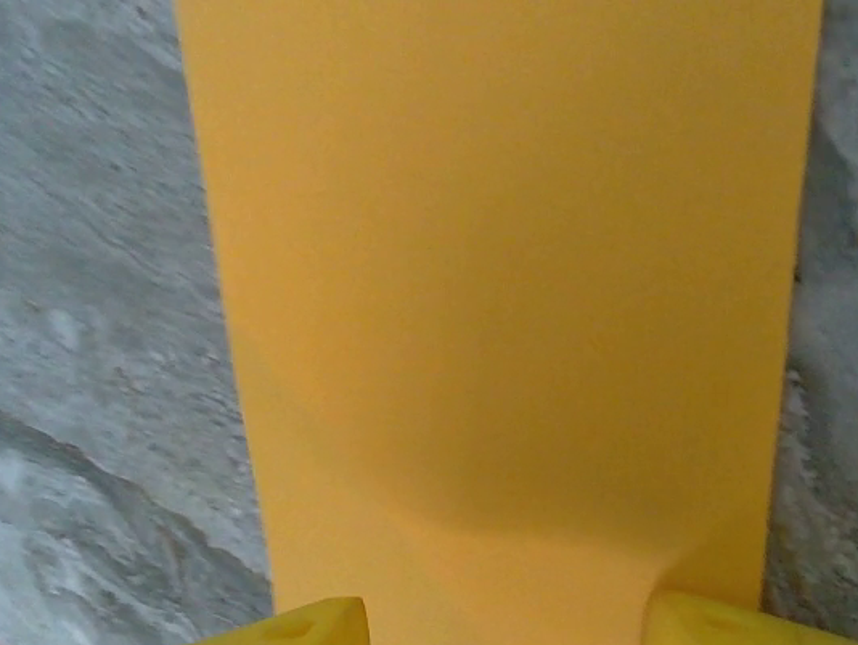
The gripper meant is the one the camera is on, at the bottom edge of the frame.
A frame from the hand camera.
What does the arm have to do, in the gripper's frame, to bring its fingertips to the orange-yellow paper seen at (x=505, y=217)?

0.001 m to the left, 0.056 m up, 0.016 m forward.

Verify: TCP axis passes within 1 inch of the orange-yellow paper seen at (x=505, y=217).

No.

